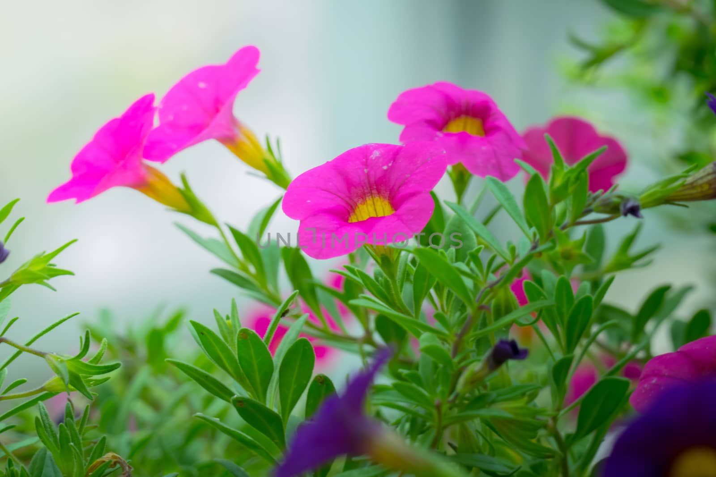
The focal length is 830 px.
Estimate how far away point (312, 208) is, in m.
0.146
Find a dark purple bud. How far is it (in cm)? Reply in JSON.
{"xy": [505, 353], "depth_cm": 13.4}
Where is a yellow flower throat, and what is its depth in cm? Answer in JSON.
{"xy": [465, 126], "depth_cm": 16.8}
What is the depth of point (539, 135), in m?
0.206
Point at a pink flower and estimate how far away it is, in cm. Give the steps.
Position in the image: (364, 198)
Edges: (299, 228), (446, 165)
Size in the image = √((446 - 299)² + (228 - 165)²) = 160 px
Real size ≈ 2.8 cm
Distance = focal length · real size / size in the image = 830 · 2.8 / 160 = 14.5 cm
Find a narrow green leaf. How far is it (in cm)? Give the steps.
Position in the image: (295, 375)
Edges: (284, 421), (305, 338)
Size in the image = √((305 - 284)² + (421 - 338)²) = 86 px
Real size ≈ 1.5 cm
Distance = focal length · real size / size in the image = 830 · 1.5 / 86 = 14.5 cm
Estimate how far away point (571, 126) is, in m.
0.201
